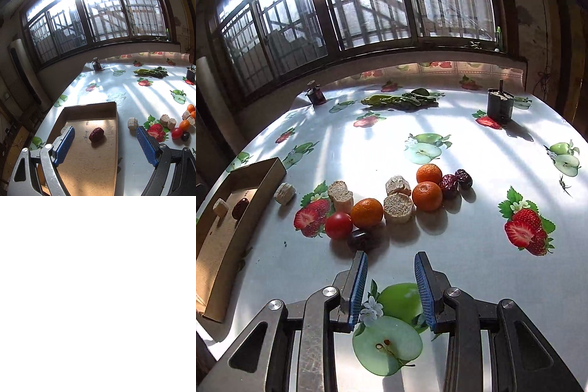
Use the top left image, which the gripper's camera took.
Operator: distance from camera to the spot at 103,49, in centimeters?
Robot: Looking through the camera, the spot at 103,49 is about 118.8 cm away.
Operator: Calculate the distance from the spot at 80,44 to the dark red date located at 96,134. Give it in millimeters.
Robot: The dark red date located at 96,134 lies at a distance from the spot at 80,44 of about 1568 mm.
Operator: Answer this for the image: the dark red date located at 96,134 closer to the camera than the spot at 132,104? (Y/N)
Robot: Y
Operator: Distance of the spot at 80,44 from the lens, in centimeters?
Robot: From the lens, the spot at 80,44 is about 138.2 cm away.
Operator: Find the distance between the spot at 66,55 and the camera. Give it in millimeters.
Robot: From the lens, the spot at 66,55 is about 1479 mm away.
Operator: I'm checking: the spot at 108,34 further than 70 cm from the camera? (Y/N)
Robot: Y
